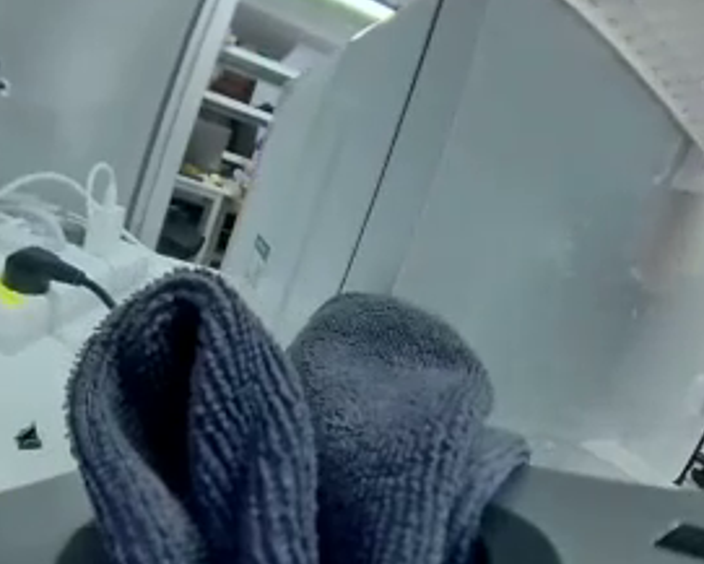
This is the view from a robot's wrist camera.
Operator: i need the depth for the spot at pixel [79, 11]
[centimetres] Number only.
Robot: 44.1
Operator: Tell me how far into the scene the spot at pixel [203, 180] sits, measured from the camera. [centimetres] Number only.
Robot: 278.5
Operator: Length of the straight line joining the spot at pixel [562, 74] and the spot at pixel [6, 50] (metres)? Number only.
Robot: 0.732
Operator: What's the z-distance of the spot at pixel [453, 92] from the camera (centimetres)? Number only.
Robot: 11.7
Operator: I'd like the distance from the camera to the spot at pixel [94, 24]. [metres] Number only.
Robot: 0.462
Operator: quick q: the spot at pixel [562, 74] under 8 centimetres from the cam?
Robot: no
